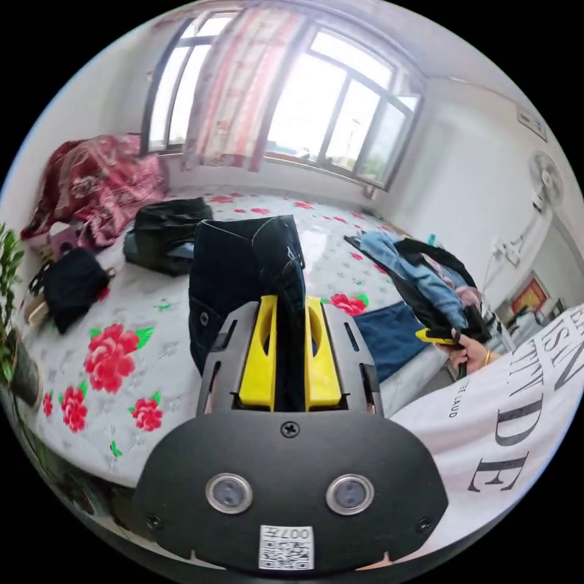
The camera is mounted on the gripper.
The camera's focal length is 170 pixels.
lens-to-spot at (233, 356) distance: 0.076 m
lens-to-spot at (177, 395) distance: 0.251 m
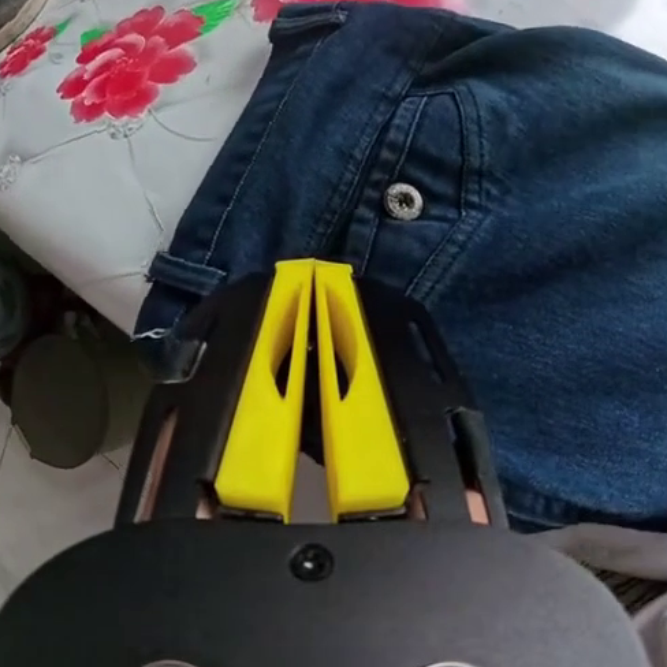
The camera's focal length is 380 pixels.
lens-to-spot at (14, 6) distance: 0.193 m
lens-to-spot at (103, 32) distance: 0.206 m
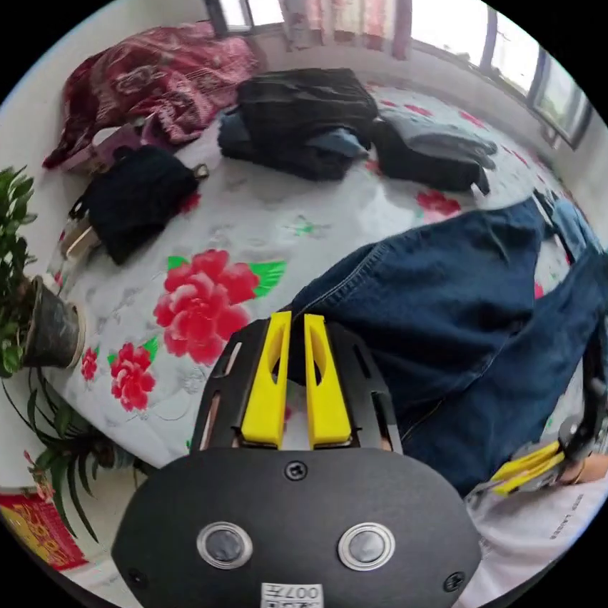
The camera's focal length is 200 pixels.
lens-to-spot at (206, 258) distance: 0.305 m
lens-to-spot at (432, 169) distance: 0.319 m
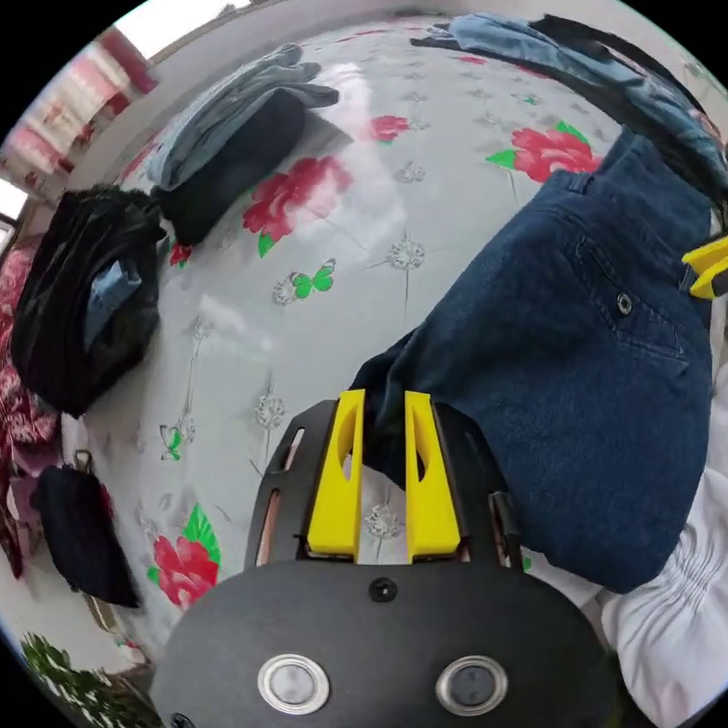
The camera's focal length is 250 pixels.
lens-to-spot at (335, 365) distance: 0.194 m
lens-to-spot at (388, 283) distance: 0.198 m
